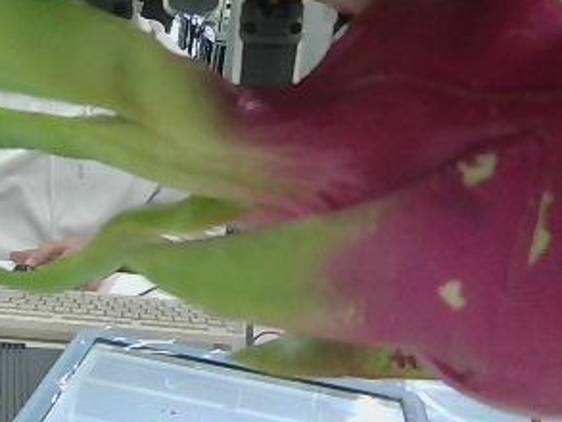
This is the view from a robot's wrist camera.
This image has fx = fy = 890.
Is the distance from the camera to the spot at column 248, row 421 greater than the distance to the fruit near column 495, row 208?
Yes.
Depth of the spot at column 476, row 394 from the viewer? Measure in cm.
13.9
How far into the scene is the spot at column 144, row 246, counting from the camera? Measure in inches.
6.4
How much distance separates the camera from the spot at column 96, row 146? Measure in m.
0.149
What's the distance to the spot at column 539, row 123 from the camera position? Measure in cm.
12.2
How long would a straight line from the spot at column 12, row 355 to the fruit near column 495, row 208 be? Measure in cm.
71.5
